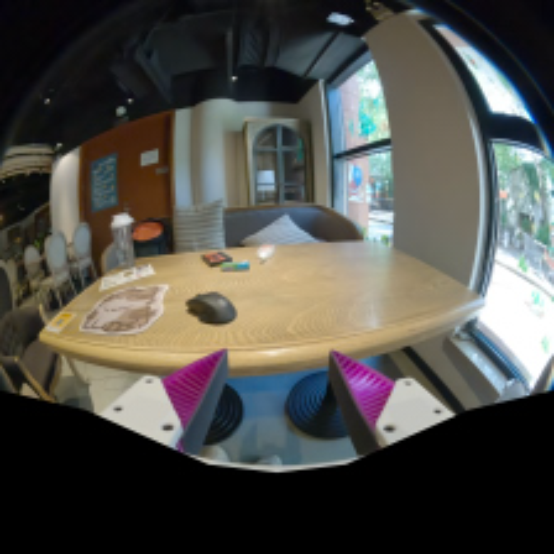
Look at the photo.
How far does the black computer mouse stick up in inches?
1.4
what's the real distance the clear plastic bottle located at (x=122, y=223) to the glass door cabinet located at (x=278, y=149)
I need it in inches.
90.9
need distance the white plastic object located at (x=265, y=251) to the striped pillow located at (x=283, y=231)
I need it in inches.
35.9
